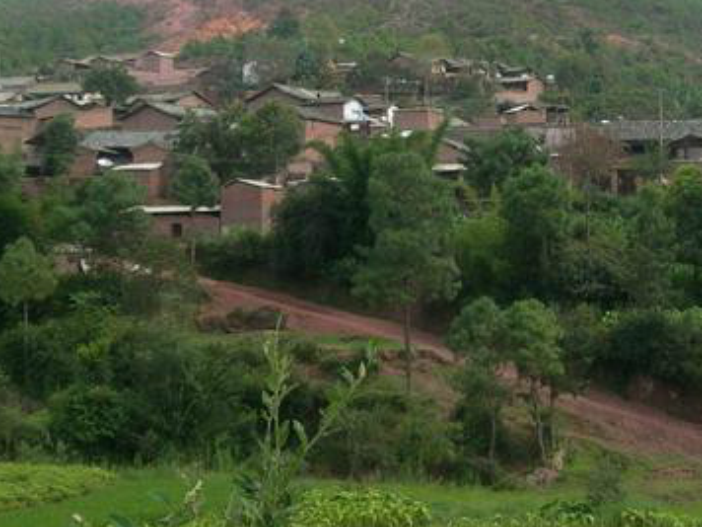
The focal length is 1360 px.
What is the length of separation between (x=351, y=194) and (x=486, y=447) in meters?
11.0

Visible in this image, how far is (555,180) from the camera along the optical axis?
1332 inches

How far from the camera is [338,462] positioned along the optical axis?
26237 mm

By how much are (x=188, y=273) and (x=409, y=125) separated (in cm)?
1860

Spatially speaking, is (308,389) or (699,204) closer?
(308,389)

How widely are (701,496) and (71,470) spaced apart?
10.9 m

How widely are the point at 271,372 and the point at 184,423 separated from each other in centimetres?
2471

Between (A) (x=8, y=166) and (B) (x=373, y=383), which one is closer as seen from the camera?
(B) (x=373, y=383)

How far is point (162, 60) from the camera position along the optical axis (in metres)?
71.1

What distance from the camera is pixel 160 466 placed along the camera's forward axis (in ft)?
81.3

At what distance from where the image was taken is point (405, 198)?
29.8 meters

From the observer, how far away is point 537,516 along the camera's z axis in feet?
65.5

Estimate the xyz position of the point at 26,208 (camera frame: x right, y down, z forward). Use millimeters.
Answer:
(-8172, -1411, 35667)

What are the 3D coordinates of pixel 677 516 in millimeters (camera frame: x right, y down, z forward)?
(4939, 3833, 20362)

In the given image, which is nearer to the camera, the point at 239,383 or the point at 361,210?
the point at 239,383

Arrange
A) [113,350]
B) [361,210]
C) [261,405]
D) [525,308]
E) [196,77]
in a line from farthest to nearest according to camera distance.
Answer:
[196,77]
[361,210]
[113,350]
[525,308]
[261,405]

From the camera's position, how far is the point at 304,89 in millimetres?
56841

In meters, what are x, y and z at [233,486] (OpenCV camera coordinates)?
(-0.21, 0.40, 2.52)

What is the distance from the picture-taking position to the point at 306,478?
23.7m

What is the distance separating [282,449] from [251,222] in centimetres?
3726

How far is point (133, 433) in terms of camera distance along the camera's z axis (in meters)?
27.0

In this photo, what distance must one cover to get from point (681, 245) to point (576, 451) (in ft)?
29.7

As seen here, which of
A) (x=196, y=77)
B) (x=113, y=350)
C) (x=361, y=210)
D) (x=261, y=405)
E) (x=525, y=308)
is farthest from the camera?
(x=196, y=77)
